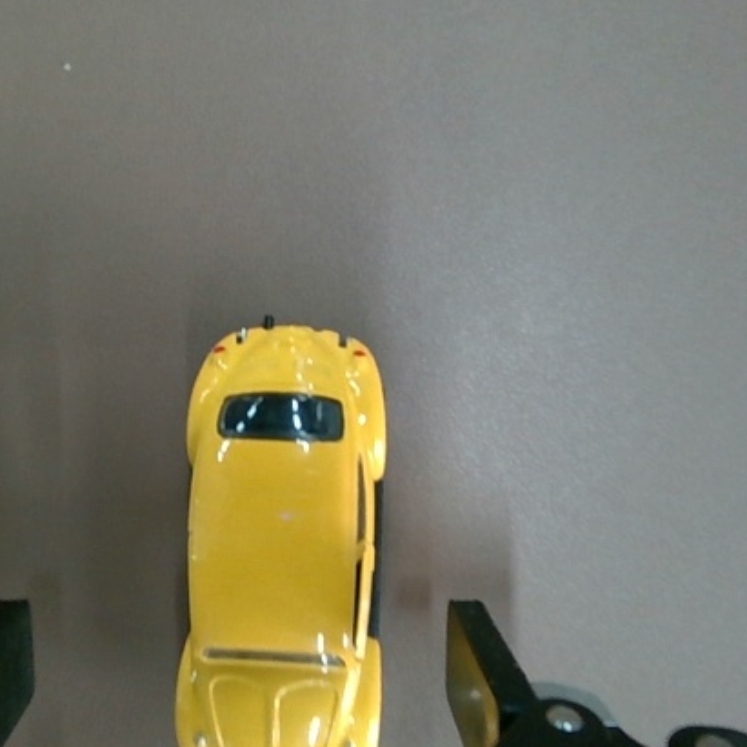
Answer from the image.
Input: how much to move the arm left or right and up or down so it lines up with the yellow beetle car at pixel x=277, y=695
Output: right by 0.9 cm / down by 0.7 cm
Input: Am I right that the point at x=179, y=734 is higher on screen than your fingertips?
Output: no
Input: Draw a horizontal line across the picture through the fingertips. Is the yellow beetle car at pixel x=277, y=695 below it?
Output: yes
